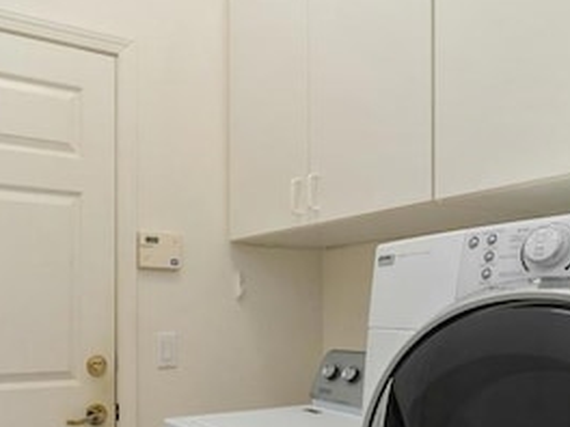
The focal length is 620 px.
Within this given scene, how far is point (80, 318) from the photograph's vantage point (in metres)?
1.78

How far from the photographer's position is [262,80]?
2.00 meters

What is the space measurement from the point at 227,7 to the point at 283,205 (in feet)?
2.56

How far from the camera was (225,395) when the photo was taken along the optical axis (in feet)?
6.58

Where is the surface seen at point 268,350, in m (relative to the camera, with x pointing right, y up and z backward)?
(-0.06, -0.49, -2.13)

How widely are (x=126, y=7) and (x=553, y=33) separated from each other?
129 cm

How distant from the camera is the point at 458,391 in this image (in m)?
0.82

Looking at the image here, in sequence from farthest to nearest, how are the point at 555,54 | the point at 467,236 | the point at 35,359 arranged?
1. the point at 35,359
2. the point at 555,54
3. the point at 467,236

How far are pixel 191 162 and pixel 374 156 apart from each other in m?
0.72

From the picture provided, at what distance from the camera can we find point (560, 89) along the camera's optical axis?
4.05ft

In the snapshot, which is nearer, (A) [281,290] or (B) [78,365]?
(B) [78,365]

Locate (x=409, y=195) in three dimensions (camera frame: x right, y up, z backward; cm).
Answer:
(28, 3, -148)

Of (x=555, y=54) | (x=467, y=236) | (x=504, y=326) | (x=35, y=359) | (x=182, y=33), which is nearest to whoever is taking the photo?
(x=504, y=326)

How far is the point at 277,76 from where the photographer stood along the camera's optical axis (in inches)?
76.1

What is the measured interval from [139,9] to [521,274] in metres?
1.60

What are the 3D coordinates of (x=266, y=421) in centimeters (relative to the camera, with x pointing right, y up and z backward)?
(-5, -53, -152)

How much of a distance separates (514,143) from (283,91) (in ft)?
2.59

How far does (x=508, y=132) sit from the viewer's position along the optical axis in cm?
130

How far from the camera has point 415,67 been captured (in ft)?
4.90

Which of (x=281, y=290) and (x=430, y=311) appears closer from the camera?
(x=430, y=311)

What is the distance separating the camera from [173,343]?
1.93 metres

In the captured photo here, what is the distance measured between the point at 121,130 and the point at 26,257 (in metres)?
0.50

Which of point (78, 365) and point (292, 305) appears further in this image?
point (292, 305)
